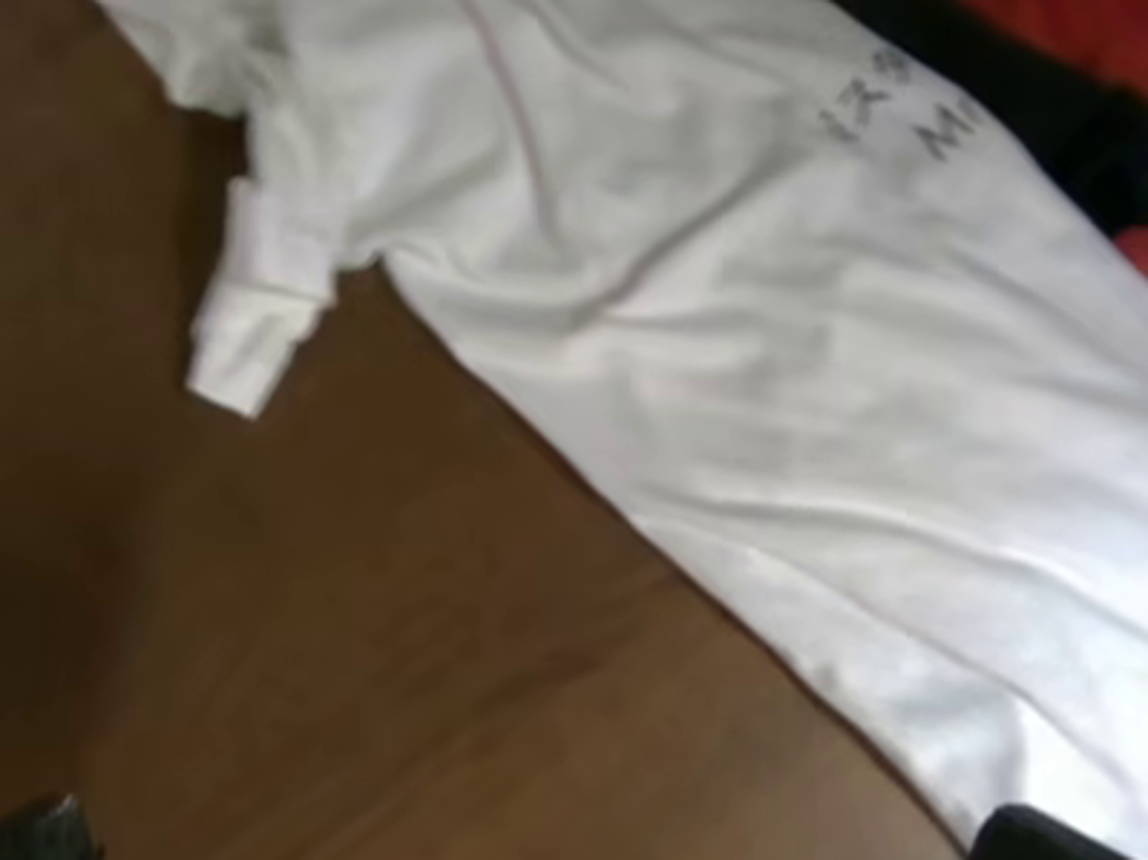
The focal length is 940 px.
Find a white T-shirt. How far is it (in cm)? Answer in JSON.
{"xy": [720, 234], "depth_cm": 31.1}
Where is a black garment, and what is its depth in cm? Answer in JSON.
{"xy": [1117, 156], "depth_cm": 31.9}
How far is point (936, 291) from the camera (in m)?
0.304
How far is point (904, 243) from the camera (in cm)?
30.7
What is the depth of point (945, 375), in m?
0.300
